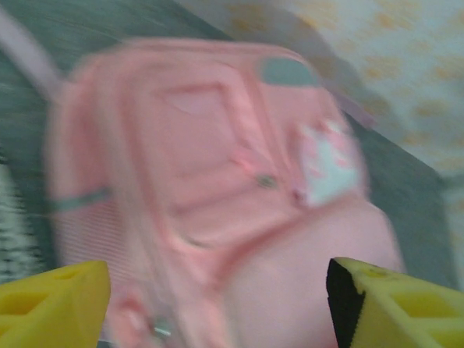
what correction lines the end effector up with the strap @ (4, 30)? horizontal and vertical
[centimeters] Left: 19.5 cm, up: 5.9 cm
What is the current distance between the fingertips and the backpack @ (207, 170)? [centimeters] 15.6 cm
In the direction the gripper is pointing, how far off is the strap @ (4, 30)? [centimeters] 23.3 cm
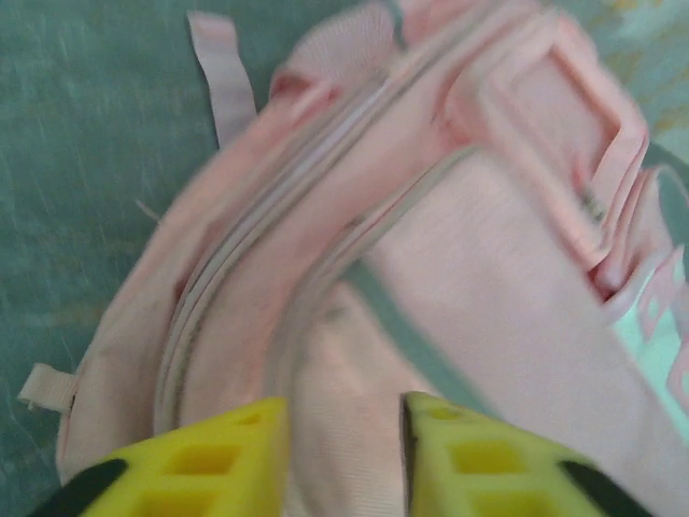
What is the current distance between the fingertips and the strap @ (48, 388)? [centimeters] 13.4 cm
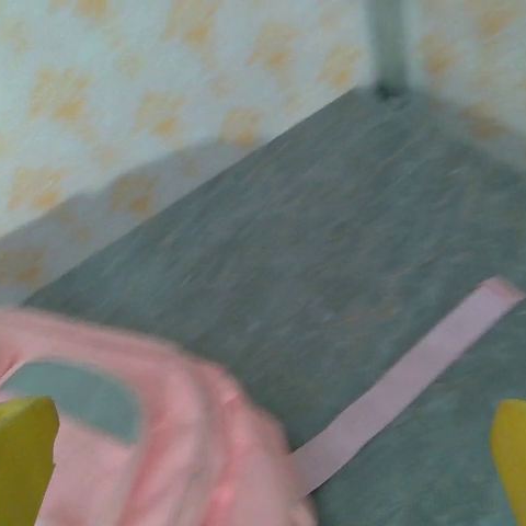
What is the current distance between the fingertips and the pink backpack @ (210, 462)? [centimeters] 17.2 cm
